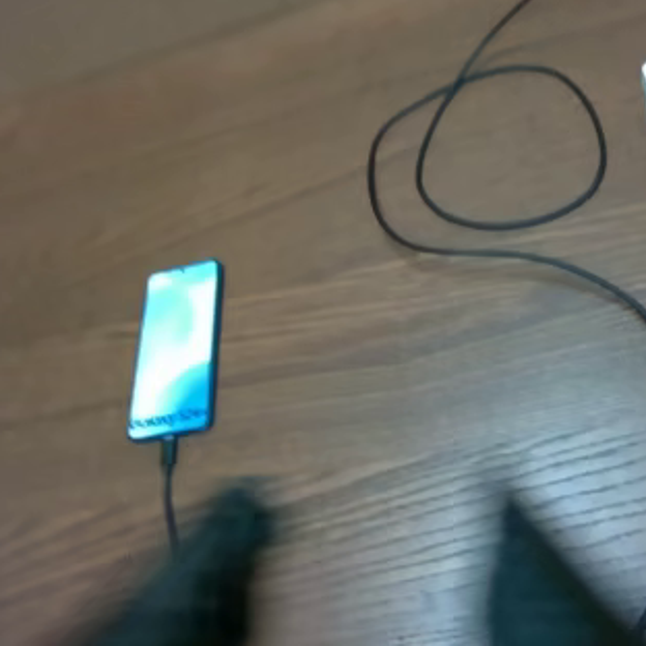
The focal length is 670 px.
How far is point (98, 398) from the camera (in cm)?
58.0
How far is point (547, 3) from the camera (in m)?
0.649
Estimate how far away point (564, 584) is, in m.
0.067
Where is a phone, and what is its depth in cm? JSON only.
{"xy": [172, 398], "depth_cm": 54.7}
